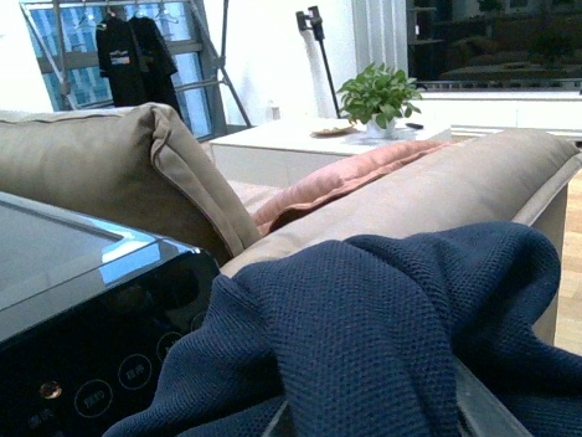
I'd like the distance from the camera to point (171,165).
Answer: 64.8 centimeters
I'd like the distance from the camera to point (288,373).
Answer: 6.7 centimeters
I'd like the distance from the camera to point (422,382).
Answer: 6.6 centimeters
